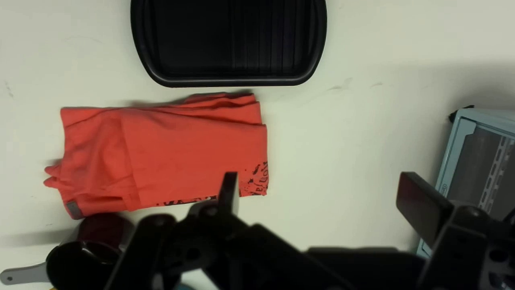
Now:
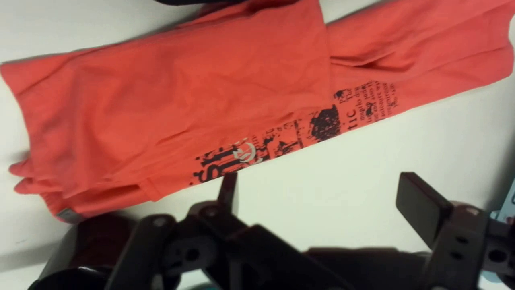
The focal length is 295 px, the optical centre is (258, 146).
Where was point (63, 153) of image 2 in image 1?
[81, 166]
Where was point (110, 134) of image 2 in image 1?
[112, 160]
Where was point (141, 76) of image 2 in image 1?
[140, 129]
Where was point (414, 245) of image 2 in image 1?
hidden
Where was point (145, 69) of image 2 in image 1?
[144, 126]
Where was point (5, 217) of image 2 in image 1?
[30, 201]
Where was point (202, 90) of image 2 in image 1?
[175, 144]
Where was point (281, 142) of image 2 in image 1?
hidden
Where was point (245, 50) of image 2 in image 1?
[207, 125]
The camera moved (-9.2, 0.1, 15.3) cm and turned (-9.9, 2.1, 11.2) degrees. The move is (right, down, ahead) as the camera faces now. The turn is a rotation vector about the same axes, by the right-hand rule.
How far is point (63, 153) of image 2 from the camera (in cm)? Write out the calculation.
In image 1: (81, 166)
Lens distortion: small
Corrected for the turn = (81, 166) rotated by (9.9, -2.1, -11.2) degrees = (70, 151)
Disparity in x = 70 - 63 = 7 px, too small to triangulate
Depth by eye ~ 27.3 cm
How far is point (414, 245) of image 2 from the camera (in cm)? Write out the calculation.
In image 1: hidden, so can't triangulate
Depth by eye ~ 49.6 cm
